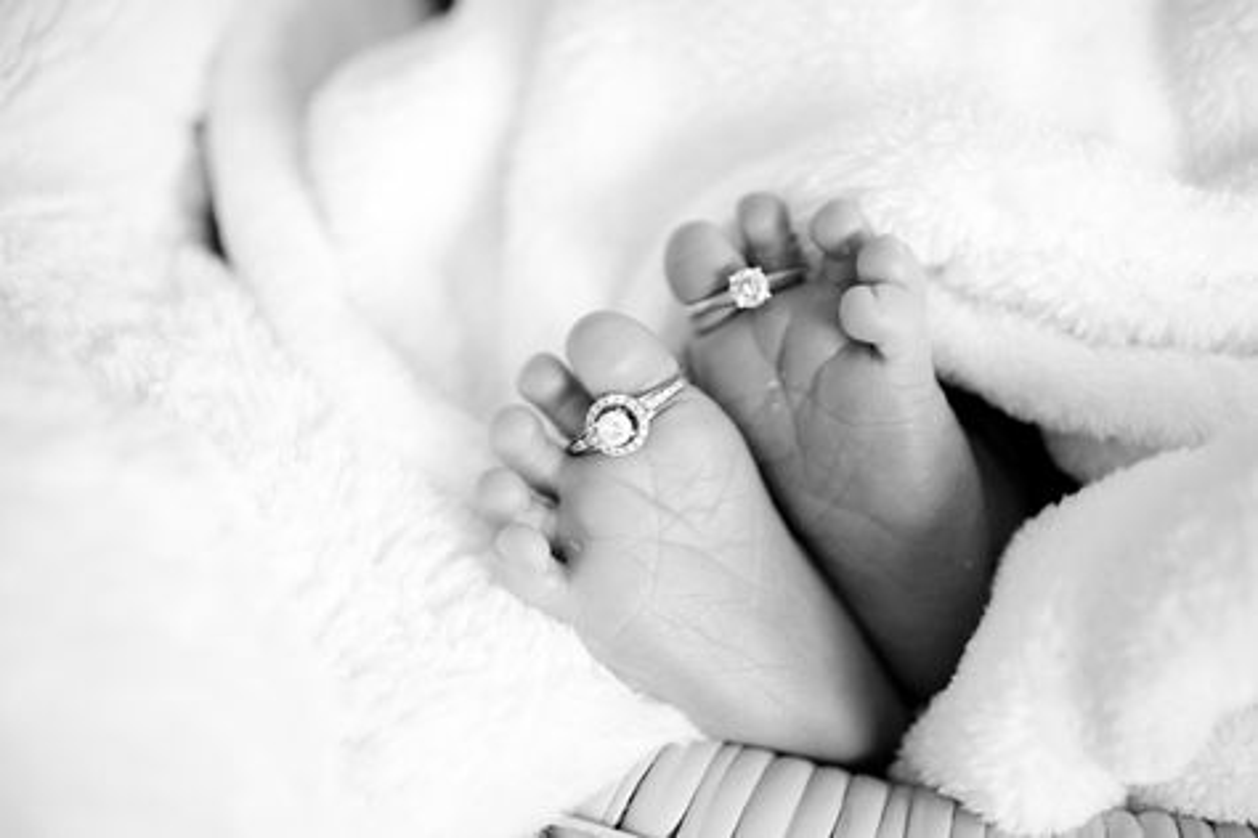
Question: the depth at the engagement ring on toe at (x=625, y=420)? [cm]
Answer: About 25.9 centimetres.

